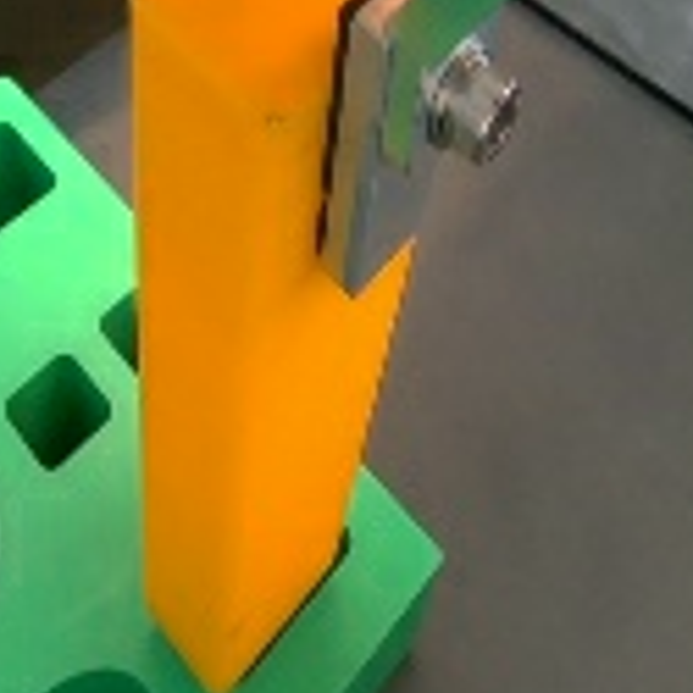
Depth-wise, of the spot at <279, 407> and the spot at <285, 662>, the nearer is the spot at <279, 407>.
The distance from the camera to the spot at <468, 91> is 11.1 cm.
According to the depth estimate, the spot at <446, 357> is 37.1 cm from the camera.
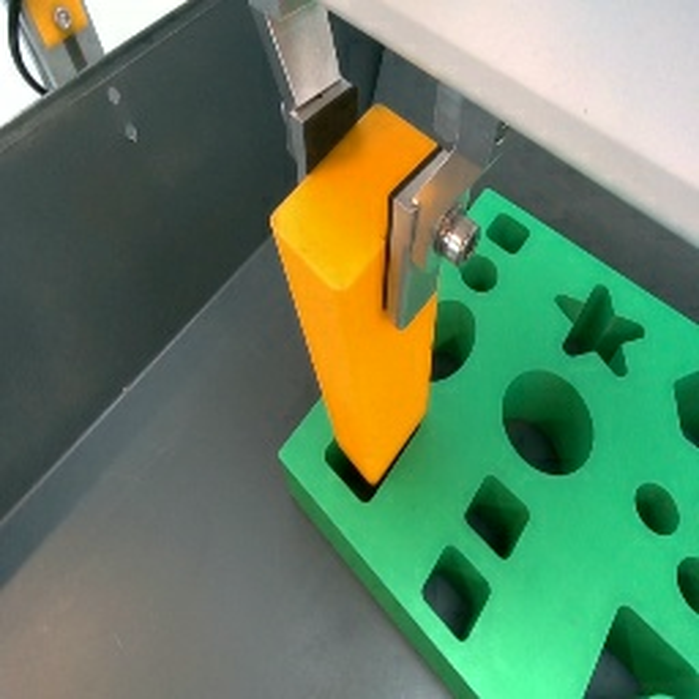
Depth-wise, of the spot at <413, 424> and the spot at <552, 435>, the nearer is the spot at <413, 424>.
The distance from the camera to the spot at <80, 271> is 28.4 cm.
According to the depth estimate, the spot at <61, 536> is 28.5 cm from the camera.
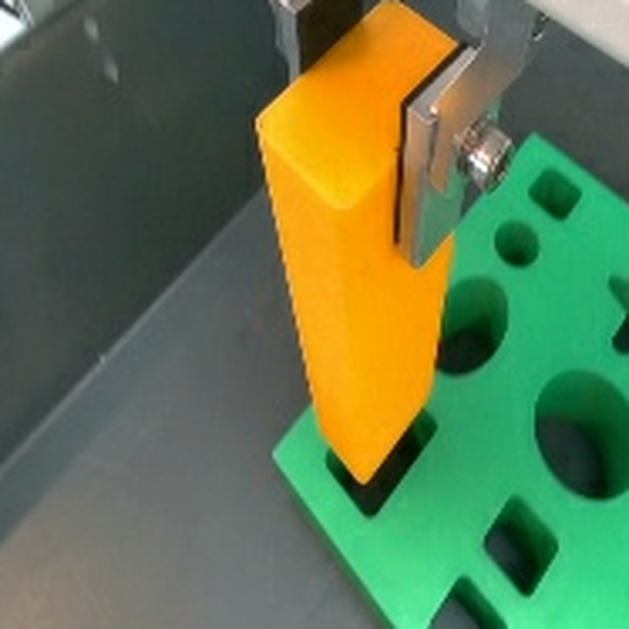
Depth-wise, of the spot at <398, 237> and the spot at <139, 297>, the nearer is the spot at <398, 237>.
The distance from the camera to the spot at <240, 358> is 35.5 cm.
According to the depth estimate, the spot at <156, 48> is 31.9 cm from the camera.
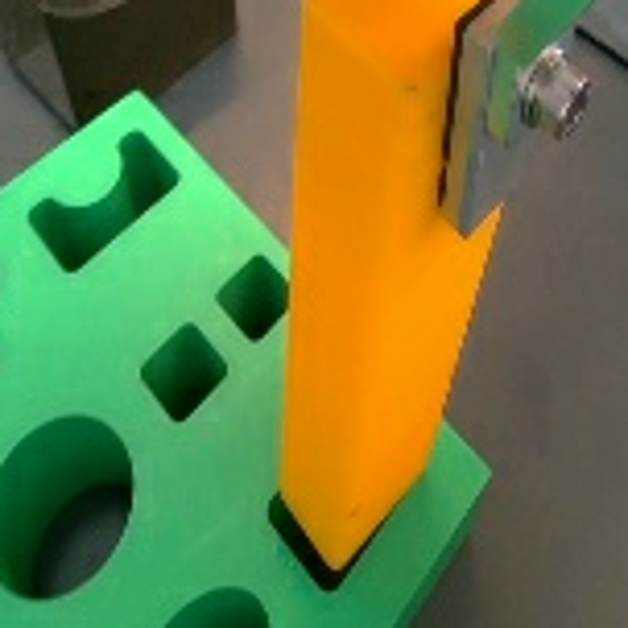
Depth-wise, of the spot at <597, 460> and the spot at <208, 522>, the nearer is the spot at <208, 522>.
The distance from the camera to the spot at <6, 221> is 30.6 cm.
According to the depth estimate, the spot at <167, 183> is 33.5 cm from the camera.
